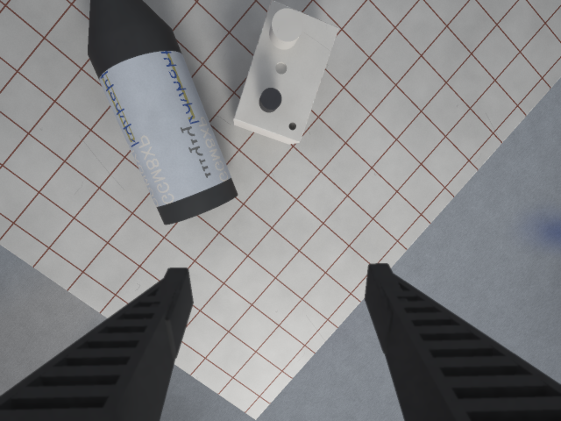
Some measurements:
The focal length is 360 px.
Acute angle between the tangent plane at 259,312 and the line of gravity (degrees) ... 90
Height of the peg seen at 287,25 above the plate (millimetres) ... 18
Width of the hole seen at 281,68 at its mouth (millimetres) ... 8
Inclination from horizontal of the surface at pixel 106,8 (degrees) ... 27
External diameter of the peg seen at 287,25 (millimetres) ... 20
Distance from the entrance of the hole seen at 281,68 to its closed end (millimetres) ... 3
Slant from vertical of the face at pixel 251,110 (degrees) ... 90
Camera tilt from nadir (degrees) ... 12
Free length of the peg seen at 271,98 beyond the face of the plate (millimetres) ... 18
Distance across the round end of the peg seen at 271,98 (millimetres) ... 14
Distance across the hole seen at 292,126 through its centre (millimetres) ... 6
